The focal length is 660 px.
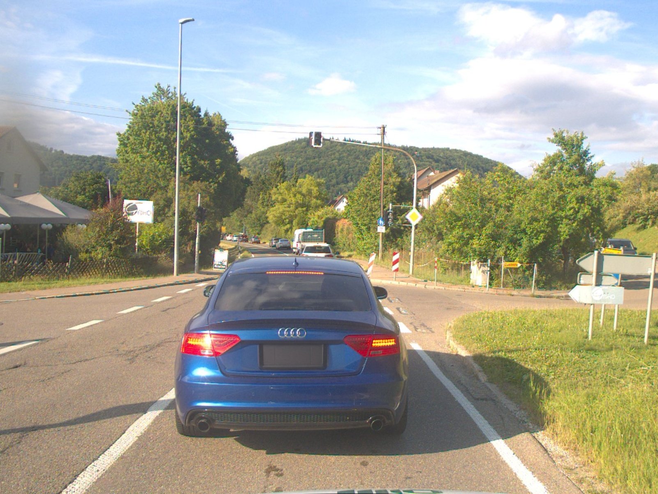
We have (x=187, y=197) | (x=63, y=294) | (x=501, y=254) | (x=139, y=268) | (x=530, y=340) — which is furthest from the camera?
(x=187, y=197)

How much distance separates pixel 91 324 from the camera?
1329 centimetres

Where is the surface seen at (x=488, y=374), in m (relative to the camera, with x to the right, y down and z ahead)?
(1.90, 1.45, 7.87)

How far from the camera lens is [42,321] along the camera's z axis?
1403 cm

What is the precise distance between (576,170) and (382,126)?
2449 cm

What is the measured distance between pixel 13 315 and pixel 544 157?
2218cm

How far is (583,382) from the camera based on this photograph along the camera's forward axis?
737cm

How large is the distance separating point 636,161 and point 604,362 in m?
77.5

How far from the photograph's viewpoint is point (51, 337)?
11.6 metres

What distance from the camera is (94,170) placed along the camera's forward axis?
165 feet

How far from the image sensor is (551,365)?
27.0 feet

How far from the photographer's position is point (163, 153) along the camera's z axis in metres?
68.7

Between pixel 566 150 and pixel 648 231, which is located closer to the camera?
pixel 566 150

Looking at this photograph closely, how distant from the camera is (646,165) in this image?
7709cm

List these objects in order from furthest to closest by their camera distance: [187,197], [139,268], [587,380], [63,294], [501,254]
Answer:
[187,197] > [139,268] > [501,254] > [63,294] > [587,380]

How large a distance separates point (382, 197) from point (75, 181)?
22598 mm

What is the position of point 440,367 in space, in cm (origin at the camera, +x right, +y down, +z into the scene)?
(141, 146, 839)

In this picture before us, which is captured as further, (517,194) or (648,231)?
(648,231)

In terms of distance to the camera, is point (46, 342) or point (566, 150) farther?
point (566, 150)

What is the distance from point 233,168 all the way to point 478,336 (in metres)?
62.8

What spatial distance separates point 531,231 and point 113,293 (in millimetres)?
15969

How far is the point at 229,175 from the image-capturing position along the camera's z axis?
7136cm

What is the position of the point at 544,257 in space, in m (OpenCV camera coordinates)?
(8.95, 0.42, 27.24)
